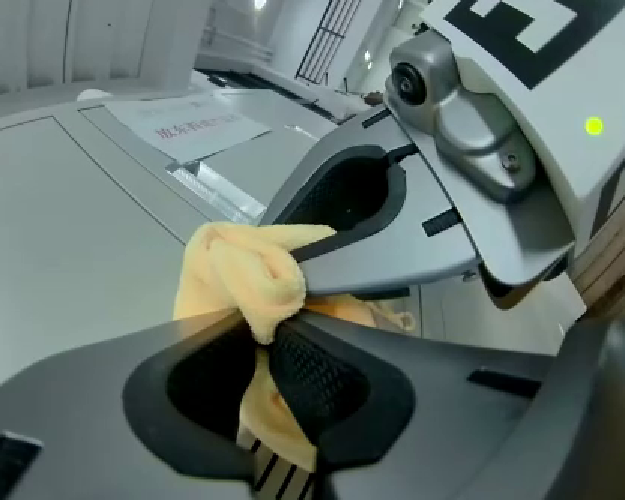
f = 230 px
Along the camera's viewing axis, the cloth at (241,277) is 10 centimeters out.
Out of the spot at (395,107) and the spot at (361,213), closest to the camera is the spot at (395,107).
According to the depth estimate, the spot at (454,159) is 8 centimeters from the camera.
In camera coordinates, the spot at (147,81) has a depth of 91 centimeters.
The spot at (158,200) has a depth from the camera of 15 centimeters.
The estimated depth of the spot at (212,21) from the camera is 270 centimeters.
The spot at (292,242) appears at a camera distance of 11 centimeters.
